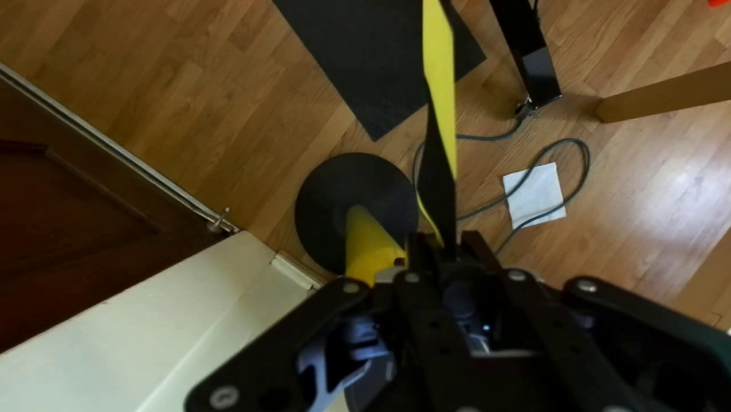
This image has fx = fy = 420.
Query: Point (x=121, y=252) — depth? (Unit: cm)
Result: About 72.0 centimetres
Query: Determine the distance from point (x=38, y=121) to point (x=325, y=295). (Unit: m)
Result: About 1.173 metres
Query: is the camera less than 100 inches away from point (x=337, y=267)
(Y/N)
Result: Y
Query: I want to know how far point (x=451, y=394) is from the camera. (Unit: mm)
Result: About 73 millimetres
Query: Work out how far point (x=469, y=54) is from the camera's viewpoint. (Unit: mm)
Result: About 1214 millimetres
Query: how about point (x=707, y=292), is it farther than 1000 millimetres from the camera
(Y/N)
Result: N
